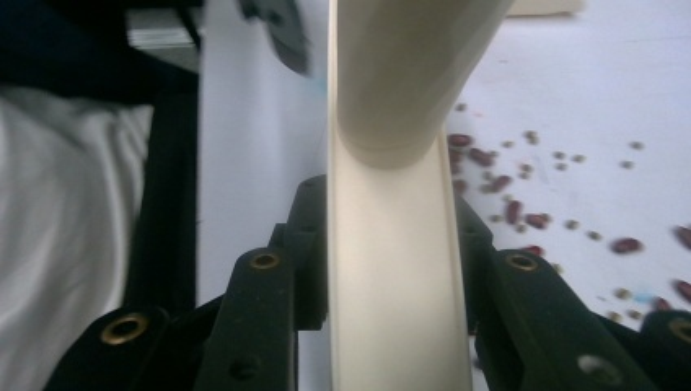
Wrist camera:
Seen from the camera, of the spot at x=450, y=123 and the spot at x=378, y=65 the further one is the spot at x=450, y=123.
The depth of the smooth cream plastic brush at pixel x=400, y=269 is 7.6 cm.
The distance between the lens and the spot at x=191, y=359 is 6.4 cm.
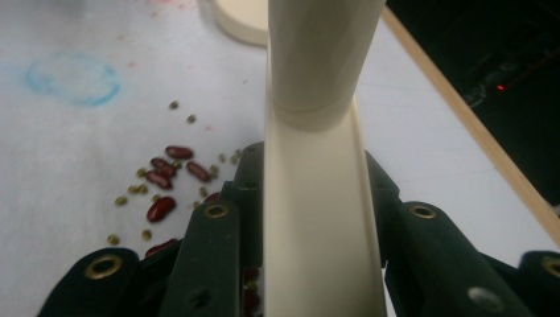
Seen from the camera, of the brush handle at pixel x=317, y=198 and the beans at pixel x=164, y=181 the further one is the beans.
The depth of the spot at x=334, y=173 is 8.2 cm.
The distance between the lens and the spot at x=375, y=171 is 8.9 cm.
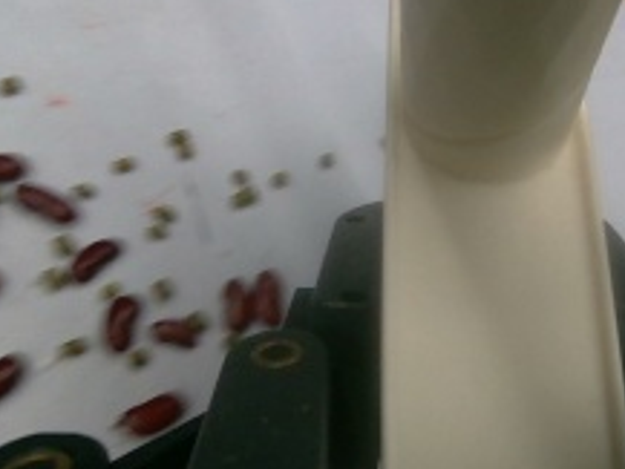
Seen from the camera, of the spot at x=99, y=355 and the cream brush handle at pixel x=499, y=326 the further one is the spot at x=99, y=355.
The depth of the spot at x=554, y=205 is 8.3 cm.
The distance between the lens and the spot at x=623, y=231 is 24.4 cm.
